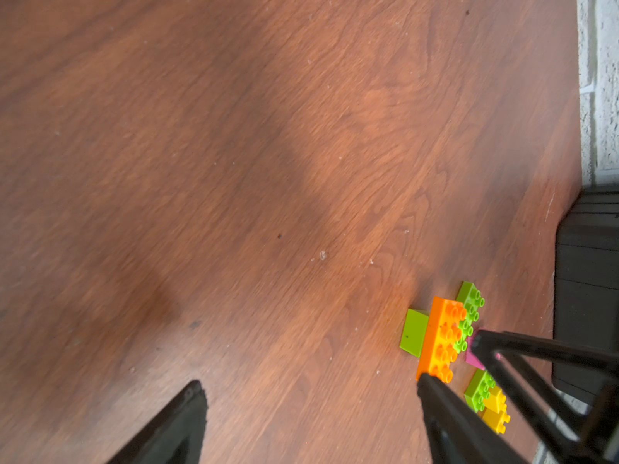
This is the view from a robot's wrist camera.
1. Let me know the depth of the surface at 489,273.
29.2 cm.
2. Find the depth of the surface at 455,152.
22.9 cm.
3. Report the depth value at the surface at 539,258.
39.1 cm.
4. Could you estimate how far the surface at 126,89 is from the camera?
10.0 cm.
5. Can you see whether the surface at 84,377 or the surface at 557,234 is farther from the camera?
The surface at 557,234.
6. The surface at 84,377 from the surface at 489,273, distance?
35.0 cm.
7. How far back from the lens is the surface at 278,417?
15.4 cm.
